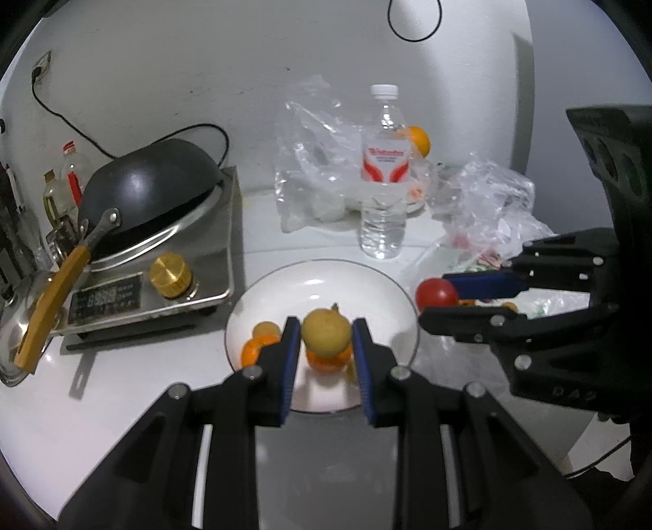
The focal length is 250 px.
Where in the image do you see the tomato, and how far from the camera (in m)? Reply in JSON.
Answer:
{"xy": [436, 294], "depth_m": 0.133}

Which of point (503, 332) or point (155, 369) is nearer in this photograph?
point (503, 332)

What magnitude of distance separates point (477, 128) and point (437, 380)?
81.0 cm

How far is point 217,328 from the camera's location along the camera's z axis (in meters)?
0.256

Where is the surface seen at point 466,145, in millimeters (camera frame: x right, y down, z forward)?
(465, -386, 653)

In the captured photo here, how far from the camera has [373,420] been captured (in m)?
0.066

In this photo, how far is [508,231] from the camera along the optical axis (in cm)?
29.1

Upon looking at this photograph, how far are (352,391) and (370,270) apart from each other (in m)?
0.134

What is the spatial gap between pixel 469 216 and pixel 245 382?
1.146ft

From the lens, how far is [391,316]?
0.790 feet

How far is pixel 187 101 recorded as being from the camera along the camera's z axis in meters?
0.419

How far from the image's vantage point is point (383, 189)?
0.282 m

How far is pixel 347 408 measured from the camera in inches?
5.93

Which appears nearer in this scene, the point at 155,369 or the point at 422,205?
the point at 155,369

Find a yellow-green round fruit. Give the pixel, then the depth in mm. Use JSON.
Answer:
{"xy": [326, 331], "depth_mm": 111}

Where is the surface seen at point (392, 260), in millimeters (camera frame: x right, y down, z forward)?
(94, -4, 338)

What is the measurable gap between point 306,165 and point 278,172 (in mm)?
47

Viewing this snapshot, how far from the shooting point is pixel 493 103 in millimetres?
574

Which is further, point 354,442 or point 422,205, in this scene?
point 422,205
